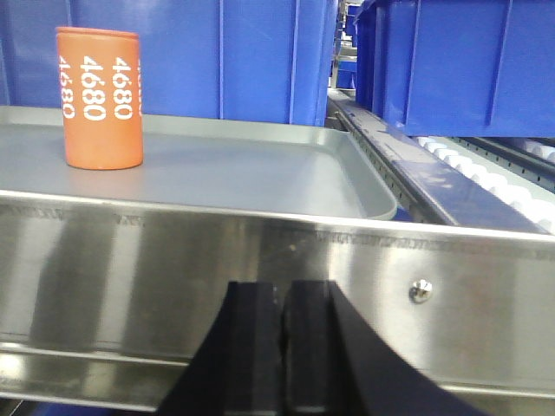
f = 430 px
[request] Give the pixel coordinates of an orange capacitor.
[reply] 98,97
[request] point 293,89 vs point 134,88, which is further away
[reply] point 293,89
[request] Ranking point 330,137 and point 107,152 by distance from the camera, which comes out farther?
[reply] point 330,137
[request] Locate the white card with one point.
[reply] no white card in view
